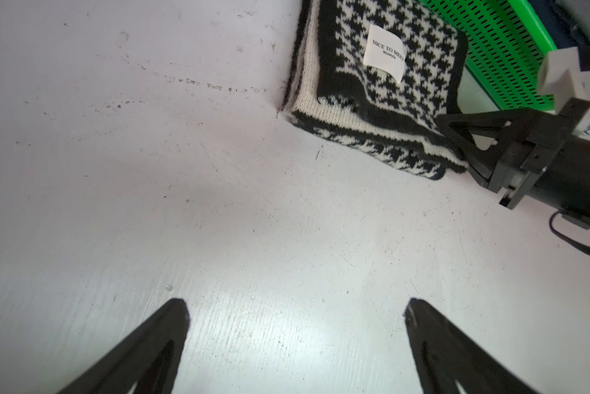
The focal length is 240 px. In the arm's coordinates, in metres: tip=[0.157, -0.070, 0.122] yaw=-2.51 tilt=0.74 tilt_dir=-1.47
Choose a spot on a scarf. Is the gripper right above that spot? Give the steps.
Scarf: at (387, 89)
Going straight down, the gripper lands at: (237, 264)
Offset right in the image: about 0.134 m
Offset up in the image: about 0.154 m
Image right, in the arm's axes = (cos(yaw), sin(yaw)) = (cos(-2.51), sin(-2.51)) = (-0.807, -0.590)
Image up, in the arm's axes = (-sin(yaw), cos(yaw)) = (0.590, -0.807)
Move = offset right * image right + offset up * image up = 0.134 * (-0.807, -0.590) + 0.154 * (0.590, -0.807) = (-0.017, -0.203) m
Target = tip + move = (0.157, -0.070) + (-0.017, -0.203) = (0.140, -0.273) m
Distance to move = sqrt((-0.017)^2 + (-0.203)^2) = 0.204 m
Lined up (within 0.02 m)? 0.204 >= 0.02, so no
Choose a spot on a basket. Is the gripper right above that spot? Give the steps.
Basket: at (485, 27)
Going straight down, the gripper lands at: (237, 264)
Offset right in the image: about 0.295 m
Offset up in the image: about 0.263 m
Image right, in the arm's axes = (cos(yaw), sin(yaw)) = (cos(-2.51), sin(-2.51)) = (-0.807, -0.590)
Image up, in the arm's axes = (-sin(yaw), cos(yaw)) = (0.590, -0.807)
Move = offset right * image right + offset up * image up = 0.295 * (-0.807, -0.590) + 0.263 * (0.590, -0.807) = (-0.083, -0.386) m
Target = tip + move = (0.157, -0.070) + (-0.083, -0.386) = (0.074, -0.456) m
Distance to move = sqrt((-0.083)^2 + (-0.386)^2) = 0.395 m
Lined up (within 0.02 m)? 0.395 >= 0.02, so no
